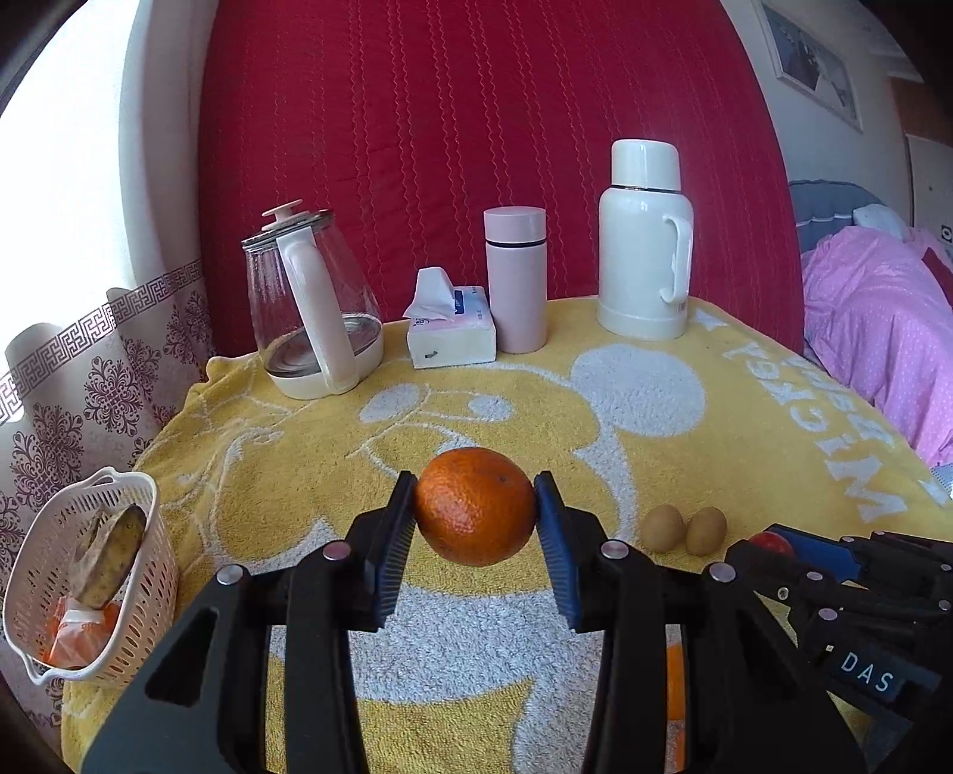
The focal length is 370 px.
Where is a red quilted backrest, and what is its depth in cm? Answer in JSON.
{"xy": [408, 116], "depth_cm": 64.9}
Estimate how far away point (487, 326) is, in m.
0.374
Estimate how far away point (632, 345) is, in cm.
38.8
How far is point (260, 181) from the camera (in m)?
0.657
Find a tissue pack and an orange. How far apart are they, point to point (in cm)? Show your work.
Tissue pack: pixel (461, 340), depth ≈ 38.0 cm
Orange: pixel (475, 503), depth ≈ 10.0 cm
Offset in the image plane ≈ 8.5 cm
Depth offset = 38.0 - 10.0 = 28.0 cm
Distance = sqrt(offset in the image plane^2 + depth offset^2) = sqrt(8.5^2 + 28.0^2) = 29.3 cm
